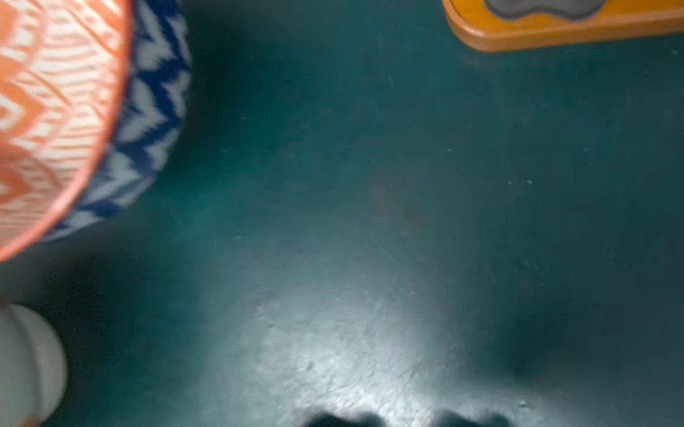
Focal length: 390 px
Q1. Point (x=461, y=53) — depth (m)?
A1. That's 0.135 m.

Q2. Point (x=662, y=21) — depth (m)?
A2. That's 0.107 m.

Q3. Point (x=435, y=216) — depth (m)?
A3. That's 0.135 m.

Q4. Point (x=348, y=99) — depth (m)?
A4. That's 0.148 m.

Q5. Point (x=130, y=303) — depth (m)?
A5. That's 0.175 m.

Q6. Point (x=563, y=155) — depth (m)?
A6. That's 0.121 m.

Q7. Find the distance between point (x=428, y=388) and the camera. Use m.
A7. Somewhere near 0.132 m.

